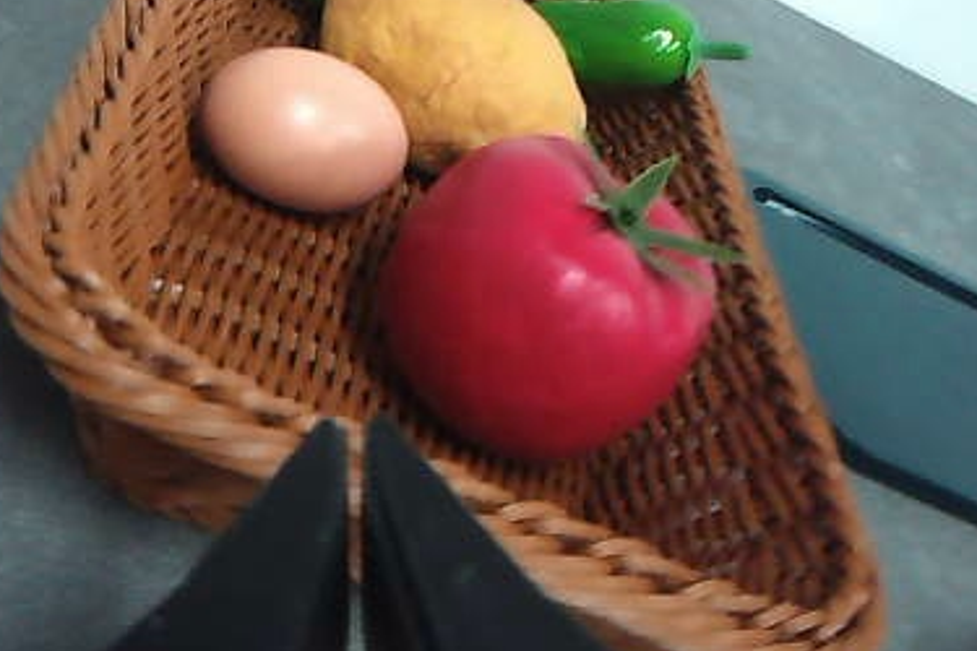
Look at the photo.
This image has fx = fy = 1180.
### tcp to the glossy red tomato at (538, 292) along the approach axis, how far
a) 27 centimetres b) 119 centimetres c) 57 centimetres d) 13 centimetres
d

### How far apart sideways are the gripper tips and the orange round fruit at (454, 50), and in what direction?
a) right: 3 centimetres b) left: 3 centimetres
a

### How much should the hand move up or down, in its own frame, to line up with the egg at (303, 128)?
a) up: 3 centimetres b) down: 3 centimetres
b

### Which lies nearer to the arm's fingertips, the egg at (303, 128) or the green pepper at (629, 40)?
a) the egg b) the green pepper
a

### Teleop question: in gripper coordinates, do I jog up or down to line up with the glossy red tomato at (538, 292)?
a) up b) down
b

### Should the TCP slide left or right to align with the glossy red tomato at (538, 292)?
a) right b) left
a

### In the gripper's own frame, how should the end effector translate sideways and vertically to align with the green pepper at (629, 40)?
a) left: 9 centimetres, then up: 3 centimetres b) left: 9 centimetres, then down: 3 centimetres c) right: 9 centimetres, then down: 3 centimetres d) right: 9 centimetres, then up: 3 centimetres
c

